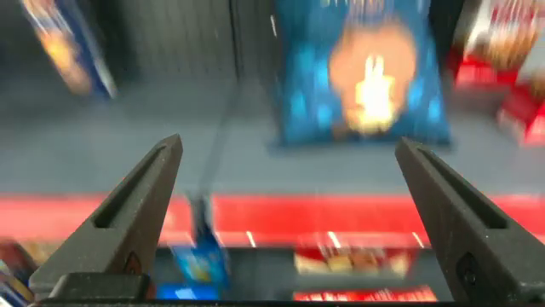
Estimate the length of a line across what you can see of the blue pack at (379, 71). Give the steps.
Actual size: about 15.9 cm
Endpoints: (286, 72), (438, 71)
Apparent size = sqrt((438 - 286)^2 + (72 - 71)^2) = 152 px
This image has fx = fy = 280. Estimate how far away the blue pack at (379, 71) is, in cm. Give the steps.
Depth = focal length * actual size / apparent size = 280 * 15.9 / 152 = 29.3 cm
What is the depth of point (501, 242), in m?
0.070
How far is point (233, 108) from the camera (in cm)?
40.9
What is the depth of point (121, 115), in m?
0.402
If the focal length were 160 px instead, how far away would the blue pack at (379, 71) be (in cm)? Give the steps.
Depth = focal length * actual size / apparent size = 160 * 15.9 / 152 = 16.7 cm
